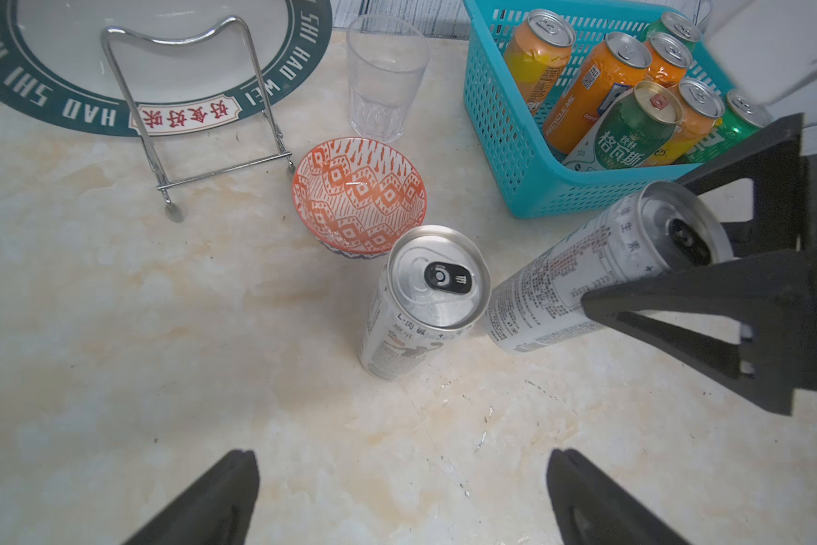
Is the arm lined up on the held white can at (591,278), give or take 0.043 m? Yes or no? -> no
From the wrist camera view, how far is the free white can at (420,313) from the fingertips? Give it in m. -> 0.064
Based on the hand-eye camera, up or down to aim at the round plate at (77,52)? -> up
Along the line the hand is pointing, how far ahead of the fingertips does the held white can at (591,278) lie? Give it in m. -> 0.080
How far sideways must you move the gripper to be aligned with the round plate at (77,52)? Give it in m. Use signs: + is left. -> 0.183
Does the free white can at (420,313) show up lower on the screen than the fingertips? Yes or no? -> no
